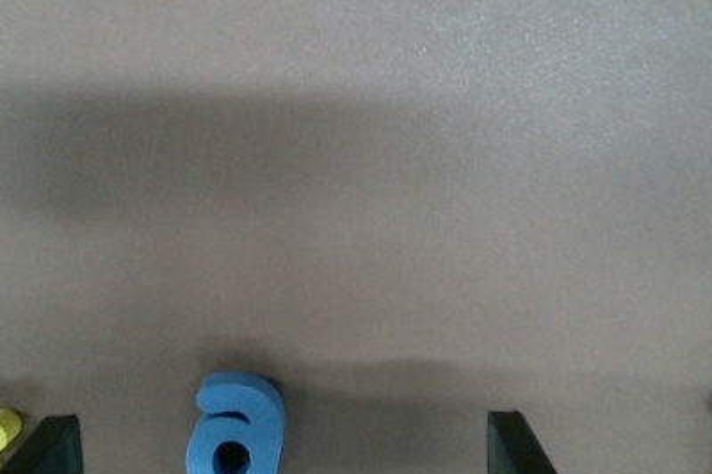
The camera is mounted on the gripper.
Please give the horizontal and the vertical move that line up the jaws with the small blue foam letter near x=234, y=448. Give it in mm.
Left 15 mm, down 16 mm

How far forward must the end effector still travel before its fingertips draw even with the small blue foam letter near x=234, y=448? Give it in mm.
18 mm

